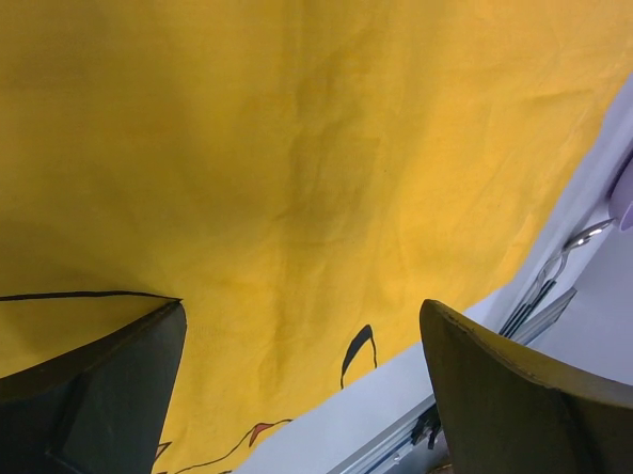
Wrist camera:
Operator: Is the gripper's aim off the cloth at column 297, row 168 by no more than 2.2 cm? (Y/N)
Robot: N
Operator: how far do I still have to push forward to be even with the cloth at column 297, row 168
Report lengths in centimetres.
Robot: About 3.3 cm, forward only.
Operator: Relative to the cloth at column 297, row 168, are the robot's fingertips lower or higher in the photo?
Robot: In the photo, the robot's fingertips appear lower than the cloth at column 297, row 168.
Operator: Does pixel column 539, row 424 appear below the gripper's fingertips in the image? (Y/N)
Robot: Y.
